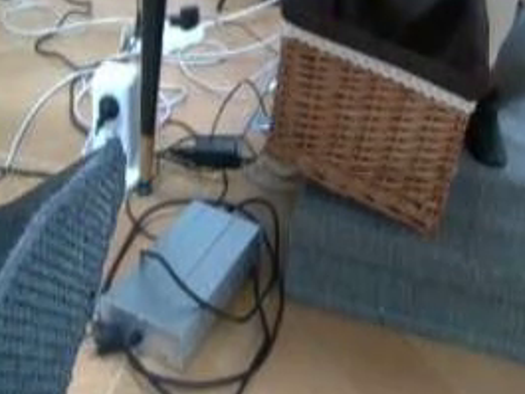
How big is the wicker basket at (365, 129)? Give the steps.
Real span ≈ 28.8 cm
Endpoints: (277, 89), (454, 170)
Apparent span = √((454 − 277)² + (170 − 89)²) = 195 px
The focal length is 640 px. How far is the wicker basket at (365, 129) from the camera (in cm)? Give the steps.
Distance from the camera = focal length × real span ÷ apparent span = 640 × 28.8 ÷ 195 = 94.5 cm
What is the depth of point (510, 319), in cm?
98.2
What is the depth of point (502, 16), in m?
1.360
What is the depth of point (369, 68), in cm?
95.1
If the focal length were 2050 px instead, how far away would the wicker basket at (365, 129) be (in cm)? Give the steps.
Distance from the camera = focal length × real span ÷ apparent span = 2050 × 28.8 ÷ 195 = 302.8 cm
